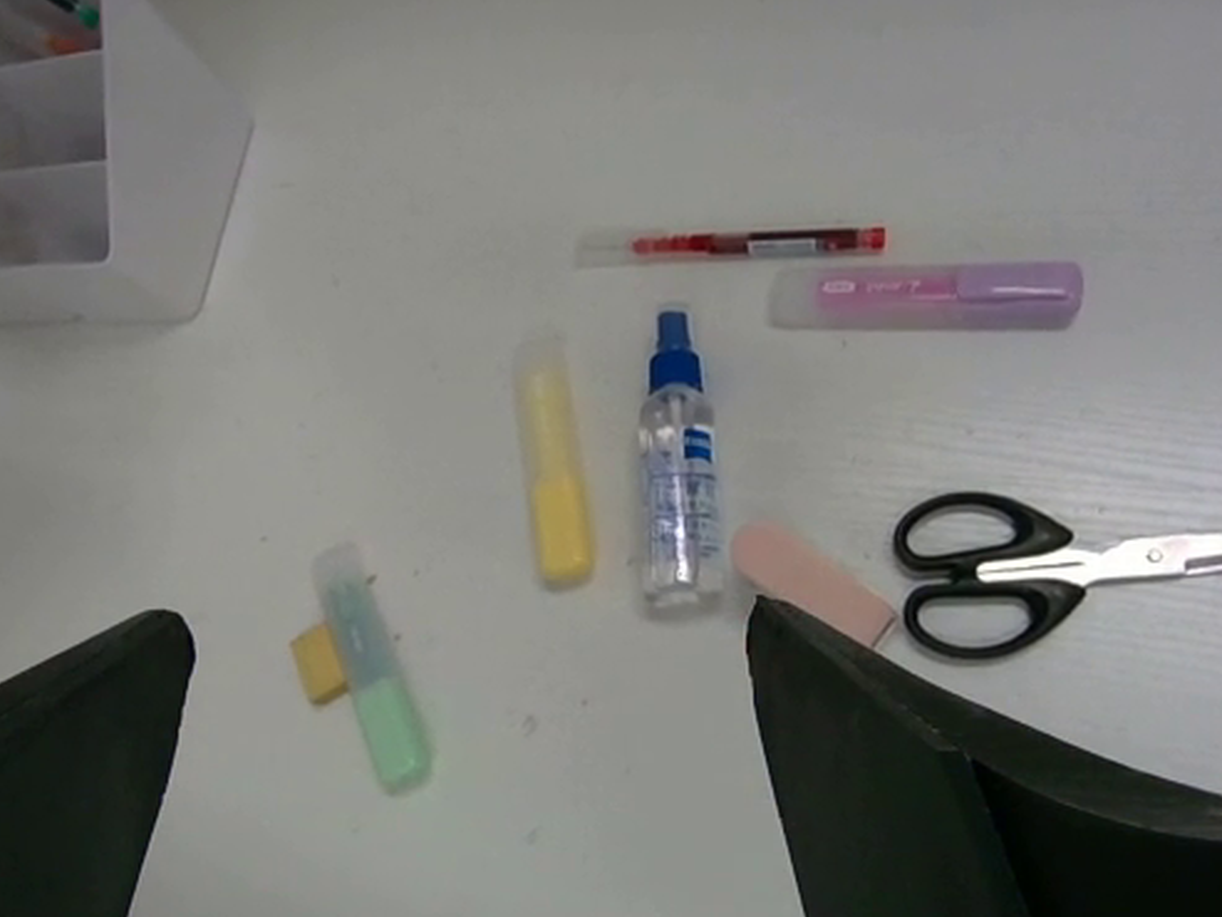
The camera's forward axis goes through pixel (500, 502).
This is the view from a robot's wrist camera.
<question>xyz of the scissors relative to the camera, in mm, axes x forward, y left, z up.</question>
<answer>[359, -197, -25]</answer>
